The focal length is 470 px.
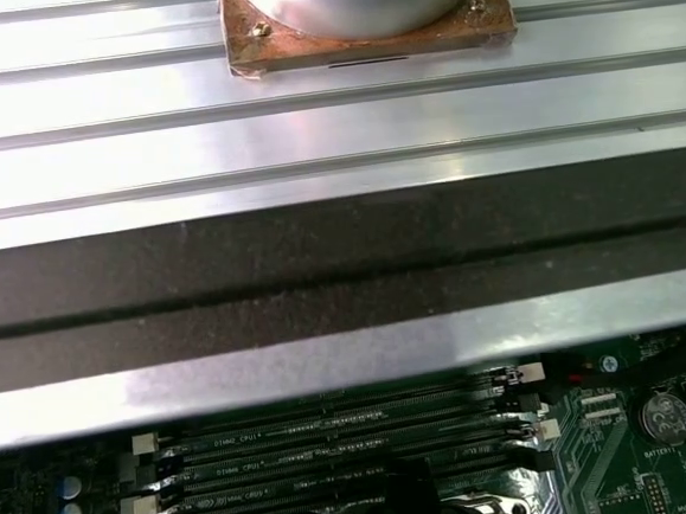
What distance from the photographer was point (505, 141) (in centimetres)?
24.8

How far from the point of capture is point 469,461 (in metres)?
0.177

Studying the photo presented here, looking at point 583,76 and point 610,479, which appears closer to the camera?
point 610,479

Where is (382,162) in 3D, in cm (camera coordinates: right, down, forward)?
(2.0, -4.9, 24.4)

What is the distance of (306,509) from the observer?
0.566 ft

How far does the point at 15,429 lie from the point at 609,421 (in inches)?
8.07

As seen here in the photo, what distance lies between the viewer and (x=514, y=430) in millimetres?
177

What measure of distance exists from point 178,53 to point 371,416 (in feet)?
0.701

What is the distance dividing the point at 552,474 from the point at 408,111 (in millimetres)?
184

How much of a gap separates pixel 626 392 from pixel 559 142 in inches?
5.21

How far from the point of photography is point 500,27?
25.4 cm

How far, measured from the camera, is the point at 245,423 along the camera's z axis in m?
0.181

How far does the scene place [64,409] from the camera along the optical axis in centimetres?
4.2

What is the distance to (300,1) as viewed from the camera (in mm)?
238

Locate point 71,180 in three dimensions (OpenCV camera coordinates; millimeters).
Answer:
(-136, -38, 236)

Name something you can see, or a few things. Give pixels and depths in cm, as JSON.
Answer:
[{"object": "case wall", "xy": [327, 282], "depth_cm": 4.6}]

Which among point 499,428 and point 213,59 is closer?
point 499,428

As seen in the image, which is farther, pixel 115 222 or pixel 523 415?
pixel 115 222
